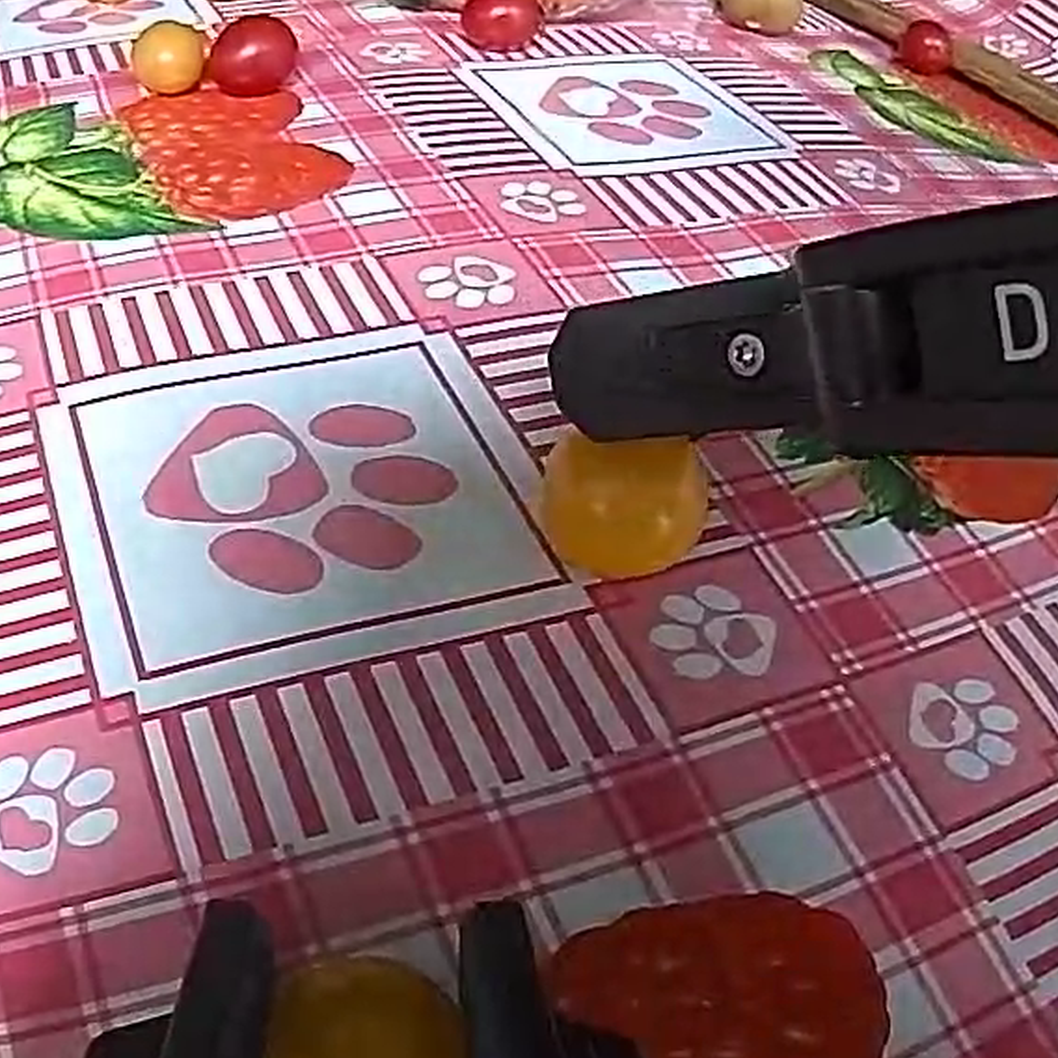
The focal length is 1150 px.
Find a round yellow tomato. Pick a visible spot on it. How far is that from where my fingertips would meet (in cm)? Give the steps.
Where the fingertips would meet: pixel (366, 943), depth ≈ 13.1 cm
Round yellow tomato: pixel (619, 507), depth ≈ 15.9 cm
Forward = object depth − fingertip depth = 15.9 − 13.1 = 2.8 cm
Right of the fingertips ≈ 3.6 cm
Down from the fingertips ≈ -5.4 cm
Distance = √(forward² + right² + down²) = √(2.8² + 3.6² + (-5.4)²) = 7.1 cm
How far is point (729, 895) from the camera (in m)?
0.135
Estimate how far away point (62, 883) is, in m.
0.134
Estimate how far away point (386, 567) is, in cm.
16.8
